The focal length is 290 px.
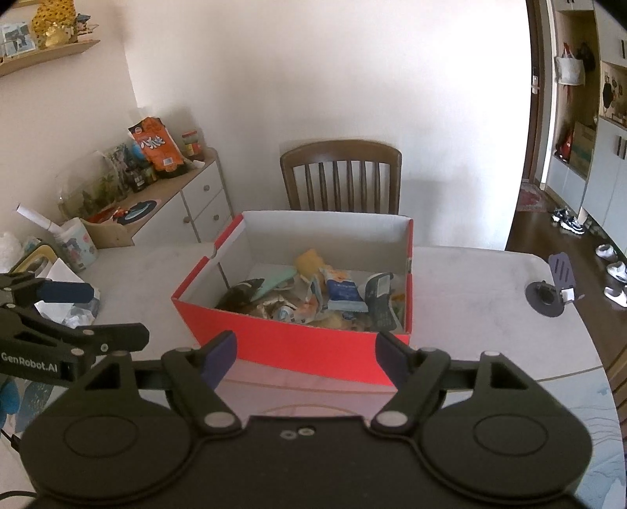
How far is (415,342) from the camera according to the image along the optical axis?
1.083 ft

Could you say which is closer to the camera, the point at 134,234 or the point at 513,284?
the point at 513,284

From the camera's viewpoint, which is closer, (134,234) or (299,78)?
(134,234)

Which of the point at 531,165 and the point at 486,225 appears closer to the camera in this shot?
the point at 486,225

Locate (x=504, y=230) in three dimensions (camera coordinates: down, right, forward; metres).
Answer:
(-0.158, 0.804, 1.013)

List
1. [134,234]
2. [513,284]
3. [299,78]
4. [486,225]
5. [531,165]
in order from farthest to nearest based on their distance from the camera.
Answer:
[531,165]
[486,225]
[299,78]
[134,234]
[513,284]

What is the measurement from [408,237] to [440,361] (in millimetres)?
289

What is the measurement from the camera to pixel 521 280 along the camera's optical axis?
1.236 ft

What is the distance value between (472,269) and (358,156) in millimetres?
672

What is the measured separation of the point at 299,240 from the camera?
0.43 meters

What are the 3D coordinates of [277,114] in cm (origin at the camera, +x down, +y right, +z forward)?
(-51.7, -11.2, 87.6)

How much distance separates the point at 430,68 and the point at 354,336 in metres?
0.91

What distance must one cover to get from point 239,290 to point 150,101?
973 mm

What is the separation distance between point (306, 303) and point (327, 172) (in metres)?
0.81

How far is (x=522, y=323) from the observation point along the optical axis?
32.3 cm

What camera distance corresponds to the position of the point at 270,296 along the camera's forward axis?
37.5 cm

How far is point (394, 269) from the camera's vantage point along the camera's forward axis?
41.1 cm

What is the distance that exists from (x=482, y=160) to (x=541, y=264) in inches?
25.21

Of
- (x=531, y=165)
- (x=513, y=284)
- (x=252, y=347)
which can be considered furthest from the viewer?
(x=531, y=165)

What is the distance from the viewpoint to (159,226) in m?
0.71

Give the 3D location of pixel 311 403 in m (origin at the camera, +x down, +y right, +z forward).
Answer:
(0.145, 0.000, 0.291)

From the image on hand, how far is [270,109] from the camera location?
86.5cm

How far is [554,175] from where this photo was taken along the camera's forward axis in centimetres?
184.0
